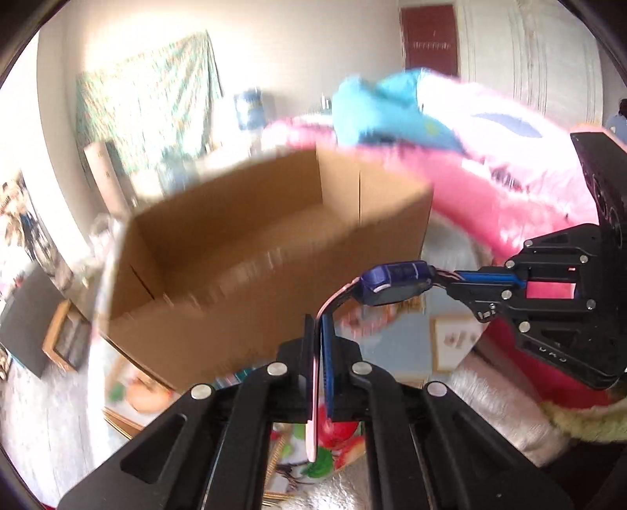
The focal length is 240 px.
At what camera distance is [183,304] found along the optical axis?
0.412 ft

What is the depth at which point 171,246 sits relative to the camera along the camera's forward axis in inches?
12.83

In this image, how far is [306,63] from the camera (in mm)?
1696

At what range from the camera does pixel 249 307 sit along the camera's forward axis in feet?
0.505

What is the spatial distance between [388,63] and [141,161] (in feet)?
9.177

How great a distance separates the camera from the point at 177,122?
5.004 ft

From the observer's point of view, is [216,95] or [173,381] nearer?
[173,381]

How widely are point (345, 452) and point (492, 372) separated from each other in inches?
6.85

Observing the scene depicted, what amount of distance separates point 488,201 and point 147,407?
1.933 ft

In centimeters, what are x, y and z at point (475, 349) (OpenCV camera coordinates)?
(17.4, 9.2, 20.5)

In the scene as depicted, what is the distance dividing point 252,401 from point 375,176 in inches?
11.27

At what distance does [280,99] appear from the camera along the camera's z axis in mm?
1837

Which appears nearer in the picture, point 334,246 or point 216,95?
point 334,246

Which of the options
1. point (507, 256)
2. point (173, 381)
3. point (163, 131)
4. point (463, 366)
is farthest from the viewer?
point (163, 131)

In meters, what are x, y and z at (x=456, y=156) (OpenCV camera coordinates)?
(0.392, -0.297, 0.529)

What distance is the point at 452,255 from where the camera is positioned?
0.286 m

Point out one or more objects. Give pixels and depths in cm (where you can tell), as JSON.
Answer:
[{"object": "watch", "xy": [396, 281]}, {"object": "fluffy white cloth", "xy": [505, 408]}, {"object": "open cardboard box", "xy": [250, 251], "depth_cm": 35.1}]

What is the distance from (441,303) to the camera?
24.9cm
